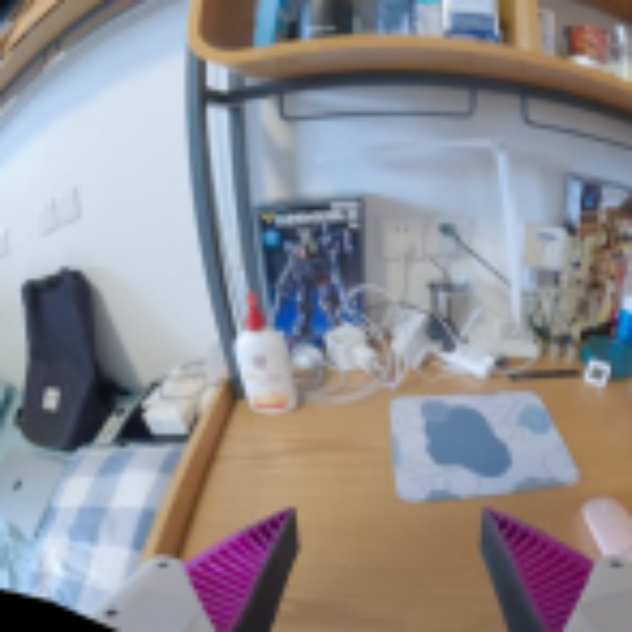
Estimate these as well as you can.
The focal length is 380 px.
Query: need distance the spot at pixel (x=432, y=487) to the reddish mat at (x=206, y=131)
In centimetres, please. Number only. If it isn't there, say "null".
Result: null
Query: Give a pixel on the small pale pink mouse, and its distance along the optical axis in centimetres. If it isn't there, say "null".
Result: (x=612, y=530), 28.3 cm
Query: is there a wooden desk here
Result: yes
